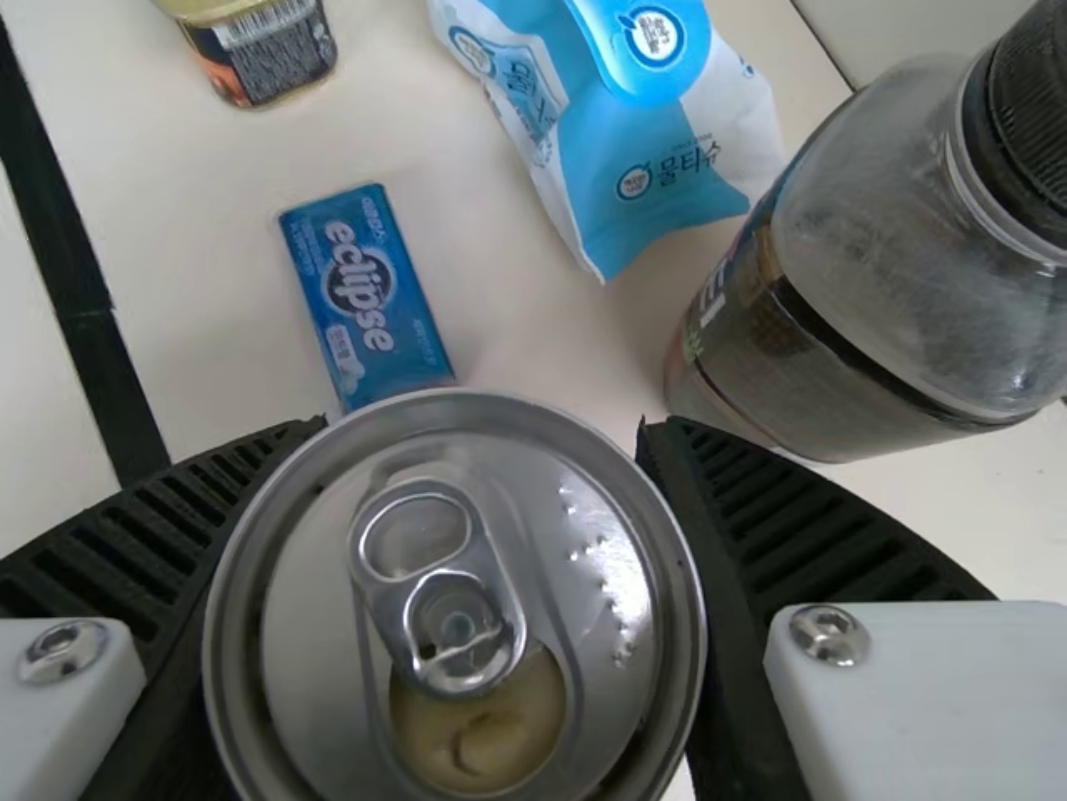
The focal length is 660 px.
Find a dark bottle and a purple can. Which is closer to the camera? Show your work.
Dark bottle: at (867, 267), depth ~ 11.8 cm
Purple can: at (459, 601), depth ~ 7.5 cm
Comparison: 7.5 < 11.8
Closer: purple can
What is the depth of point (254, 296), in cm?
24.0
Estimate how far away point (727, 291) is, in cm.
15.0
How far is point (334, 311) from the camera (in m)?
0.22
